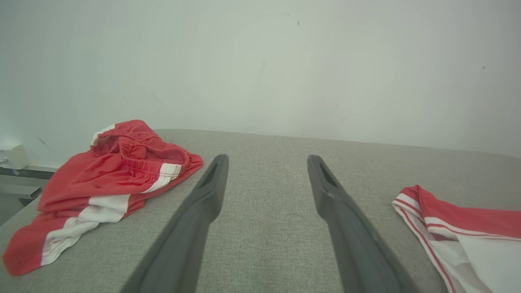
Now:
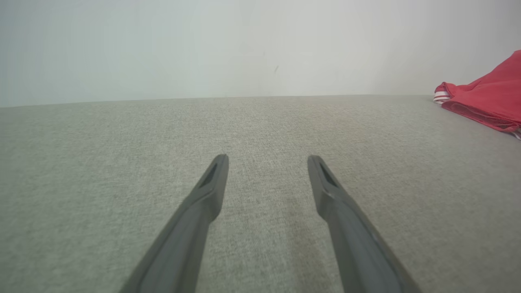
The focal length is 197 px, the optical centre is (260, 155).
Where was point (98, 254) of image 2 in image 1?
[276, 203]
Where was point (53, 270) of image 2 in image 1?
[262, 204]
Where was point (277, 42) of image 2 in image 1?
[348, 99]
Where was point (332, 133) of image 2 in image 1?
[380, 173]
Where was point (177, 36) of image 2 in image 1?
[279, 93]
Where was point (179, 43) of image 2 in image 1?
[279, 97]
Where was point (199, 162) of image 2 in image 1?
[306, 176]
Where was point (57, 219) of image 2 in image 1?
[256, 188]
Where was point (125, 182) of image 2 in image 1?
[276, 179]
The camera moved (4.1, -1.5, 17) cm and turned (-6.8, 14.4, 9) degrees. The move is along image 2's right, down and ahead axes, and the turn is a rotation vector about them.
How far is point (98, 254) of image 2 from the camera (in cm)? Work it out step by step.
In image 1: (276, 203)
Lens distortion: too large to triangulate
Estimated depth ≈ 9.0 cm
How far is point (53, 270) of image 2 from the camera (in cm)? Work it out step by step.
In image 1: (262, 204)
Lens distortion: too large to triangulate
Estimated depth ≈ 8.3 cm
